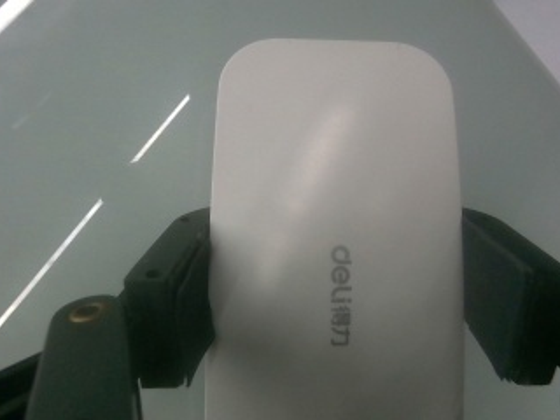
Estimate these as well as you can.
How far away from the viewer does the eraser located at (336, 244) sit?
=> 3.4 inches
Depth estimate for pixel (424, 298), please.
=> 3.3 inches
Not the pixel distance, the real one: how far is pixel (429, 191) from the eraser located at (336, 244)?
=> 1.0 inches
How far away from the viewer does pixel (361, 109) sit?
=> 3.6 inches
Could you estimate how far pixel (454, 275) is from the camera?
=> 3.4 inches
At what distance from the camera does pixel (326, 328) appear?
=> 3.3 inches
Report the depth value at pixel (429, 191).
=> 3.5 inches
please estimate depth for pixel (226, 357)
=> 3.3 inches
